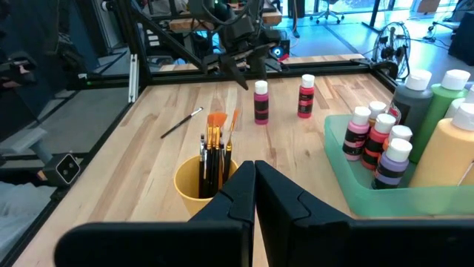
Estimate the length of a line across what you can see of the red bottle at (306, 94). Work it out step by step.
Actual size: about 10.2 cm
Edges: (304, 117), (308, 74)
Apparent size = sqrt((308 - 304)^2 + (117 - 74)^2) = 43 px
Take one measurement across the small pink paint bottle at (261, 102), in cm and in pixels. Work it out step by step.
Actual size: about 9.9 cm
Edges: (261, 81), (261, 124)
Apparent size = 124 - 81 = 43 px
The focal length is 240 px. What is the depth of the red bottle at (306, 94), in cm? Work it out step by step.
Distance = focal length * actual size / apparent size = 240 * 10.2 / 43 = 56.9 cm
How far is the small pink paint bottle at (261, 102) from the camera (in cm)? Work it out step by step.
Distance = focal length * actual size / apparent size = 240 * 9.9 / 43 = 55.3 cm
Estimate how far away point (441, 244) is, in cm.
3.4
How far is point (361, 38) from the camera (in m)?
3.580
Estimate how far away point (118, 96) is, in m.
0.752
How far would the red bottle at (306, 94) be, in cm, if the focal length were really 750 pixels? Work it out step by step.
Distance = focal length * actual size / apparent size = 750 * 10.2 / 43 = 177.9 cm
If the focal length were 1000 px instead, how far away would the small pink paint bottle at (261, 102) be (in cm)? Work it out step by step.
Distance = focal length * actual size / apparent size = 1000 * 9.9 / 43 = 230.2 cm
